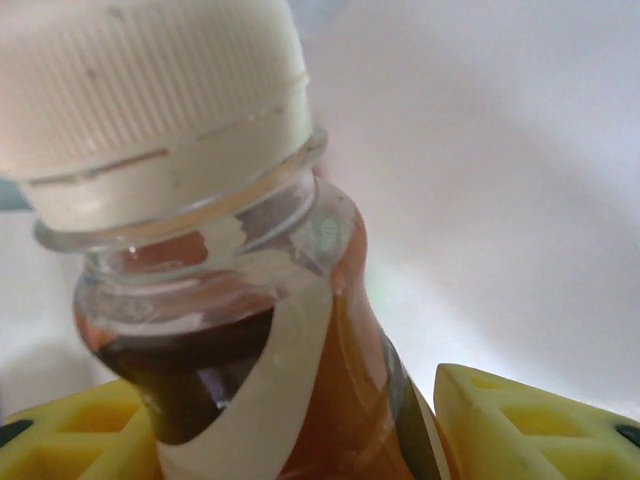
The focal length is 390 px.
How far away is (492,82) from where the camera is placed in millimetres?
250

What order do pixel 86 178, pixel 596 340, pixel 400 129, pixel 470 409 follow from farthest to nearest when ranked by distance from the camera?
pixel 400 129 → pixel 596 340 → pixel 470 409 → pixel 86 178

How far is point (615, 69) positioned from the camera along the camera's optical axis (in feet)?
0.70

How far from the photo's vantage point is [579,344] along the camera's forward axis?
234mm

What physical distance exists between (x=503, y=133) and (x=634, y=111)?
0.07m

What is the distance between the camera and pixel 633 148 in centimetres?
21.0

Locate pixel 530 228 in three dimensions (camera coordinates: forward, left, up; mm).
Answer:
(245, -133, 7)

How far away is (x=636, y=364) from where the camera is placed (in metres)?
0.22

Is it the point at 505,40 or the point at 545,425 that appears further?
the point at 505,40

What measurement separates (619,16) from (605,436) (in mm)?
241

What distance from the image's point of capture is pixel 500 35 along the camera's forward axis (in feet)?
0.80

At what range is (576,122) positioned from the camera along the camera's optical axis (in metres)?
0.23

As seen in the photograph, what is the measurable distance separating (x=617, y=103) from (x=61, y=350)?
2.828 ft

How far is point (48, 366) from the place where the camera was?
699mm

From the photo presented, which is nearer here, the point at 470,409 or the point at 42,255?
the point at 470,409

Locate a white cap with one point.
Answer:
[150,90]

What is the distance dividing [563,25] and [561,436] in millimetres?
246

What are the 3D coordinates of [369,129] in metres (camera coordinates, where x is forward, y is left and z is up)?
(0.308, -0.040, 0.087)
